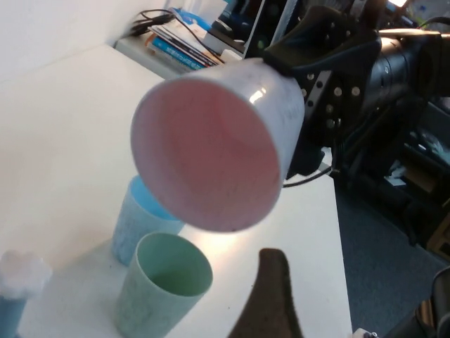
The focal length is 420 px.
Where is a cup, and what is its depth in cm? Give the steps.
Pixel: (169, 276)
Edges: (126, 276), (195, 303)
Size in pixels = √((195 − 126)² + (303 − 276)²) = 74 px
Physical size ≈ 7.2 cm
Depth = focal length × physical size ÷ size in pixels = 420 × 7.2 ÷ 74 = 40.9 cm
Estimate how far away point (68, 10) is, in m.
0.782
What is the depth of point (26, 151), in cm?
59.1
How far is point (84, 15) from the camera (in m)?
0.854
